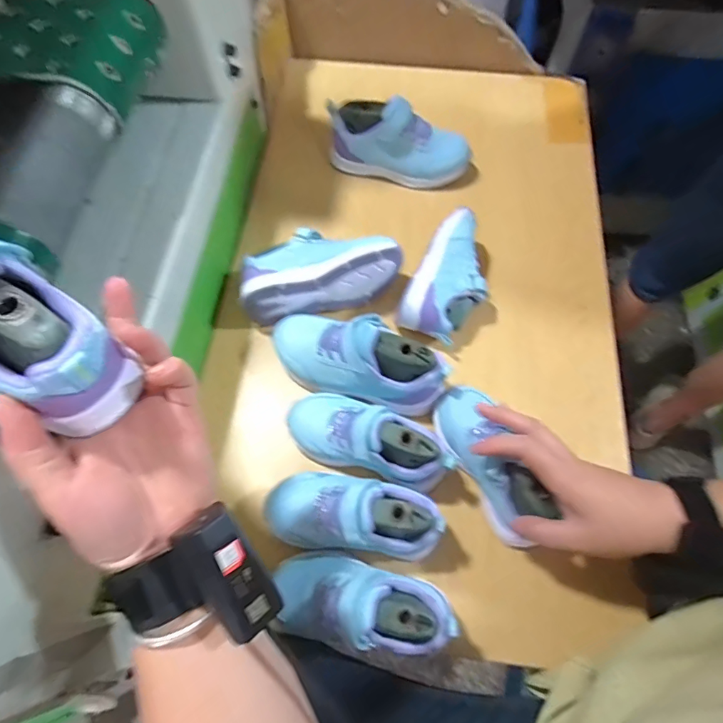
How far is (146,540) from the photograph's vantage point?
256 mm

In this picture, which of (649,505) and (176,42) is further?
(176,42)

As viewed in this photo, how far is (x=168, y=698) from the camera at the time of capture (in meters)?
0.252

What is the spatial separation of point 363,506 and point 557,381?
0.895ft

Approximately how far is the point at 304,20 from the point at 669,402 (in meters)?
1.122

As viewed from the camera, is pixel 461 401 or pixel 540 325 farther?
pixel 540 325

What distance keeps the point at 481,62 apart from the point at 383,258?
1.422 feet

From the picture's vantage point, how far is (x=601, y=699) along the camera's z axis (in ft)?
1.045

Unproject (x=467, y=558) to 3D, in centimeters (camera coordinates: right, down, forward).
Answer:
(10.2, 19.0, 44.6)

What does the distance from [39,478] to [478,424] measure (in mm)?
353

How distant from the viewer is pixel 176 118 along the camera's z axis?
532mm

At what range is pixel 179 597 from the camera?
25.4cm

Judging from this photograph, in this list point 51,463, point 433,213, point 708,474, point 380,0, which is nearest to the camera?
point 51,463

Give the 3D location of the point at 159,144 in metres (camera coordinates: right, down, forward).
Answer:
(-0.224, -0.241, 0.514)

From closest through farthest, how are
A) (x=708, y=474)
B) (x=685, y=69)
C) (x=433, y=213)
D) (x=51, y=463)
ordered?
(x=51, y=463), (x=433, y=213), (x=685, y=69), (x=708, y=474)

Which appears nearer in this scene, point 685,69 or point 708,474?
point 685,69

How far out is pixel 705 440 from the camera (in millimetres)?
1279

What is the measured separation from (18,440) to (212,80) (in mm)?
443

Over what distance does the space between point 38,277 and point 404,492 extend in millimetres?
322

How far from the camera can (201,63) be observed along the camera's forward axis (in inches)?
19.19

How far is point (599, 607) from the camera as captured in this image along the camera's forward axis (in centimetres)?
41.7

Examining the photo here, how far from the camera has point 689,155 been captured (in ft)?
3.860

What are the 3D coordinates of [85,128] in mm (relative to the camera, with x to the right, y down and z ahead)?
(-220, -186, 370)
